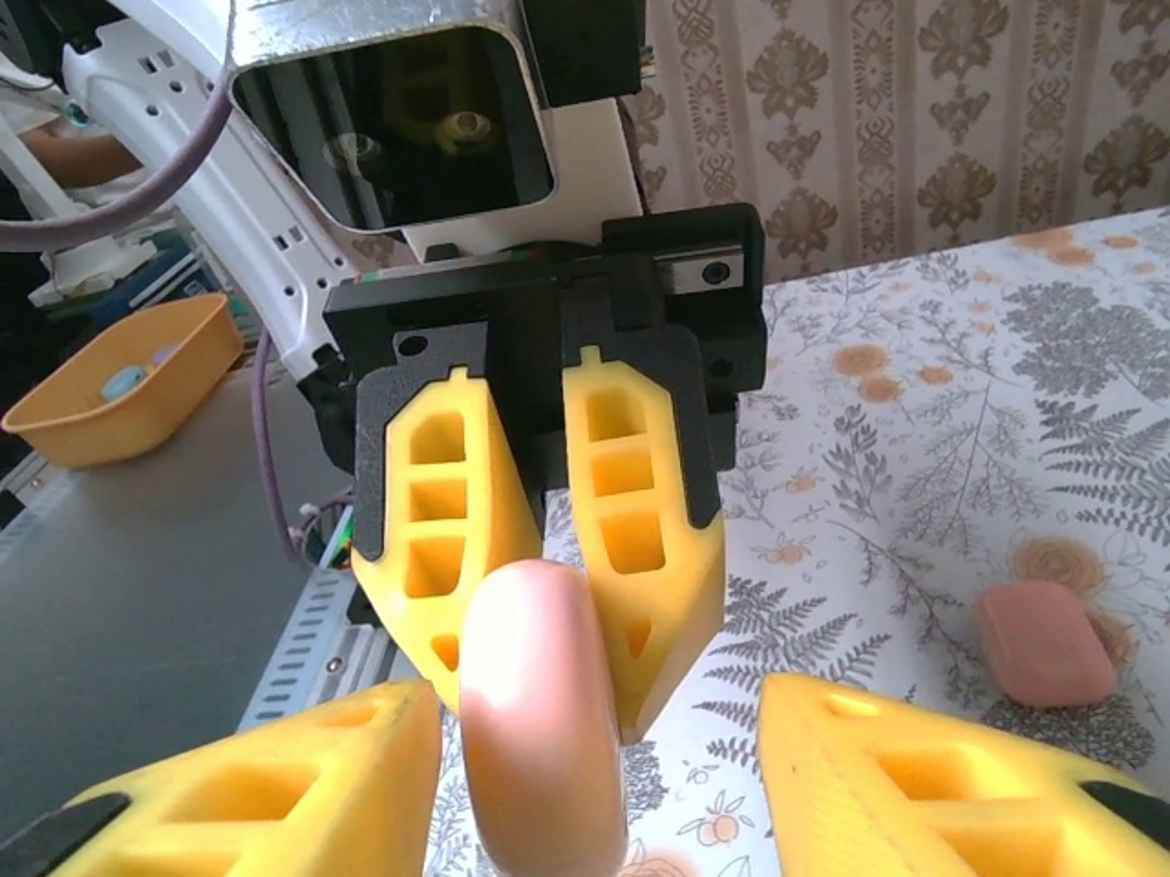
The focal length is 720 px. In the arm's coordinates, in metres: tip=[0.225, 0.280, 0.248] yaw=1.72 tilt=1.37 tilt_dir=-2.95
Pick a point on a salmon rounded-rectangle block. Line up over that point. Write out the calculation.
Salmon rounded-rectangle block: pixel (1046, 653)
Where the gripper would land: (600, 713)
Gap right in the picture ≈ 0.152 m
Gap up in the picture ≈ 0.132 m
Picture right, in the arm's axes = (cos(yaw), sin(yaw)) = (cos(1.72), sin(1.72)) = (-0.149, 0.989)
Picture up, in the arm's axes = (-sin(yaw), cos(yaw)) = (-0.989, -0.149)
Move = gap right × picture right + gap up × picture up = 0.152 × (-0.149, 0.989) + 0.132 × (-0.989, -0.149) = (-0.153, 0.131) m
New position = tip + move = (0.225, 0.280) + (-0.153, 0.131) = (0.072, 0.411) m
Distance to move = √((-0.153)² + 0.131²) = 0.201 m
Lined up already (within 0.02 m)? 0.201 ≥ 0.02, so no
